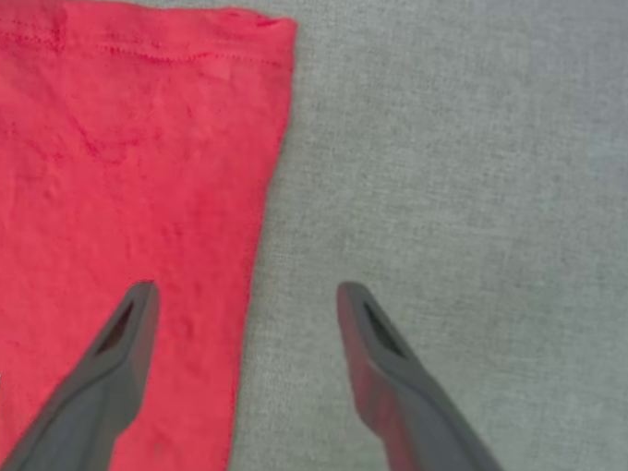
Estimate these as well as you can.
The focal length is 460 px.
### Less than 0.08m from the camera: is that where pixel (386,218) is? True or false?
false

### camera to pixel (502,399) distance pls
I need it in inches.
about 8.0in

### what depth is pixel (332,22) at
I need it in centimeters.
about 20.2cm

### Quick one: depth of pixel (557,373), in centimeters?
about 20.8cm

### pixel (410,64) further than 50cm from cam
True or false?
false

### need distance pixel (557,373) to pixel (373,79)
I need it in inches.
about 5.9in

